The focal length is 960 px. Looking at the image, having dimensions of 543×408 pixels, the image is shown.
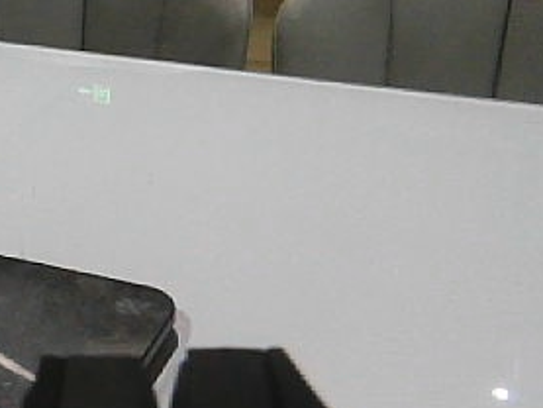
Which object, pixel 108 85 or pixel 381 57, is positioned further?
pixel 381 57

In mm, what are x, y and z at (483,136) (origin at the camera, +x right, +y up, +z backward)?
(168, 55, -809)

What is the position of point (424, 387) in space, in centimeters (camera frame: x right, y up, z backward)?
(7.7, -9.3, -51.4)

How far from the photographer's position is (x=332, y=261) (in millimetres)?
621

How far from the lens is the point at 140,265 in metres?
0.60

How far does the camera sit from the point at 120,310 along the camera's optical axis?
0.49 m

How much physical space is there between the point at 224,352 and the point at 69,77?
0.82 metres

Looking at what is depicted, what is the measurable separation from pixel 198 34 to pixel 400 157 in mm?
452

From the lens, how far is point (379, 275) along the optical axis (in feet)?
1.99

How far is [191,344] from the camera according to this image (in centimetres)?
53.4

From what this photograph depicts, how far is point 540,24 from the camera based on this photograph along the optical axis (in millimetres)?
1132

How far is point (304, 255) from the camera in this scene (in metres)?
0.62

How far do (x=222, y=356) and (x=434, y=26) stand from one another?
1.09 metres

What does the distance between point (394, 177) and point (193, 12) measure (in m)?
0.50

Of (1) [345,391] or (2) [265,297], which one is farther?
(2) [265,297]

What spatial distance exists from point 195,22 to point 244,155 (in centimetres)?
43.6

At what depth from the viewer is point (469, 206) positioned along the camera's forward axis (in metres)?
0.70

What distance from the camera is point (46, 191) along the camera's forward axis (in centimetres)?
68.7

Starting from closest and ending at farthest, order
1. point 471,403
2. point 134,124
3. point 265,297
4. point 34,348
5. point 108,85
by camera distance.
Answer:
point 34,348
point 471,403
point 265,297
point 134,124
point 108,85

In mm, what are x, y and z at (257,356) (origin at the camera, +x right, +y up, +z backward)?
(-2, -17, -112)

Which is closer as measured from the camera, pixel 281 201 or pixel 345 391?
pixel 345 391

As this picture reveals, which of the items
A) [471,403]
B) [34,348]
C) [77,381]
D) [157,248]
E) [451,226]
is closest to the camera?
[77,381]

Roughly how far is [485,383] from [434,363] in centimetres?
2.7
